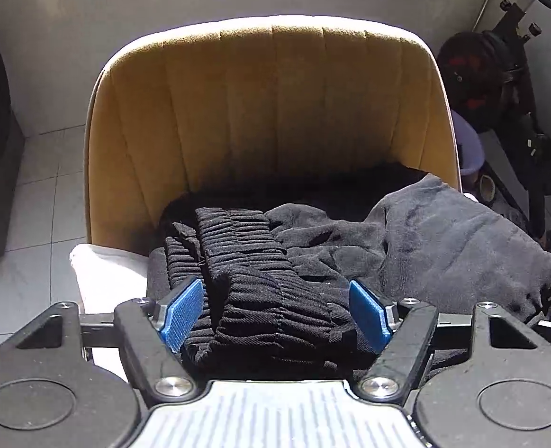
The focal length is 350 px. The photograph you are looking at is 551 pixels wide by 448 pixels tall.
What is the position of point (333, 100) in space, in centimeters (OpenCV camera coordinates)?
(6.1, -12.9, 35.2)

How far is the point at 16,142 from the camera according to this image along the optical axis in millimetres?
1072

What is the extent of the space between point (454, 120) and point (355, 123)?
1.26m

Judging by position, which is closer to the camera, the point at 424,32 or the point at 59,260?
the point at 59,260

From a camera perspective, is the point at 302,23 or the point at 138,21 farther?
the point at 138,21

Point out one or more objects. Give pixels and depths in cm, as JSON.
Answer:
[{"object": "mustard chair", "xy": [275, 92], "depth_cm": 32.8}, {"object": "exercise bike", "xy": [515, 101], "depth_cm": 110.5}, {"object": "white cloth", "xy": [102, 272], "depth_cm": 24.4}, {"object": "black garment", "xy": [416, 248], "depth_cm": 23.9}]

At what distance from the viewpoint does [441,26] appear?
1.41 meters

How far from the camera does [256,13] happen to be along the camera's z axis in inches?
46.77

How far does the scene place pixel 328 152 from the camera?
1.270 feet

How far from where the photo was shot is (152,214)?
0.34 metres

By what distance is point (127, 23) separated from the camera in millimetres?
1036

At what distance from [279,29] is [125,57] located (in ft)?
0.48

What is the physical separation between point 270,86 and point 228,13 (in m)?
1.07

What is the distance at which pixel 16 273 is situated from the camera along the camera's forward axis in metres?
0.86

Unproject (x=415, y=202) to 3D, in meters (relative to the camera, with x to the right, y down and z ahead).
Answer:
(0.125, -0.018, 0.300)

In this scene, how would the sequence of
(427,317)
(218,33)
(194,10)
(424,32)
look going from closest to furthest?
(427,317) → (218,33) → (194,10) → (424,32)

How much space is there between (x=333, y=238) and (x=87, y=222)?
0.765ft

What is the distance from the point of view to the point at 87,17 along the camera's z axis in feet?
3.12
